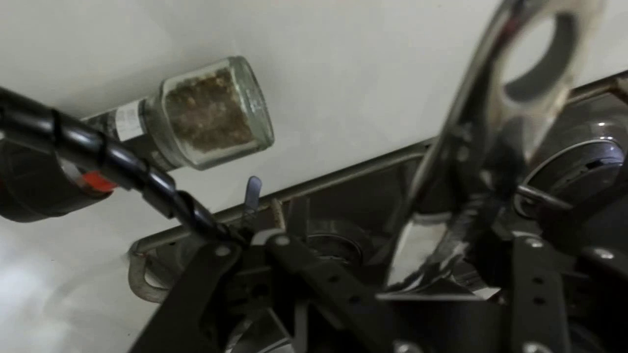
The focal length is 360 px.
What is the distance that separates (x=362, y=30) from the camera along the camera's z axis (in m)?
0.173

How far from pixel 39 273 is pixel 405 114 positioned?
25.3 centimetres

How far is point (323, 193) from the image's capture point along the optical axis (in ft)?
0.782

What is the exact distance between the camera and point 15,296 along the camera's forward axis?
0.240 meters

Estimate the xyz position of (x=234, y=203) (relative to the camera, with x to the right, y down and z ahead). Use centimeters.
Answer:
(-5.3, 1.6, 22.9)

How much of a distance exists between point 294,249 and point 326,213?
137 millimetres

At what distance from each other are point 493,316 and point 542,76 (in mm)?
57

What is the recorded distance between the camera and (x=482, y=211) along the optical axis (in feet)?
0.325

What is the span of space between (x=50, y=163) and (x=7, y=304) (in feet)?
0.531

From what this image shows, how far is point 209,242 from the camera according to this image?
116 mm

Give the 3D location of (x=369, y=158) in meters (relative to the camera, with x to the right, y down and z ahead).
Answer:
(0.033, -0.012, 0.225)

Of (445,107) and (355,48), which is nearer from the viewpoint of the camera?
(355,48)

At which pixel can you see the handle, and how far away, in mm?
(535, 97), 72 mm

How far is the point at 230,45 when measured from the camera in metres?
0.167

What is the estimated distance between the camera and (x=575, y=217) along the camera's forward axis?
0.233 metres

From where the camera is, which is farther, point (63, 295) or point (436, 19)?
point (63, 295)

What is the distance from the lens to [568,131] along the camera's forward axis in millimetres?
253

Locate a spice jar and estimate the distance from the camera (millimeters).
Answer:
(211,114), 150 millimeters
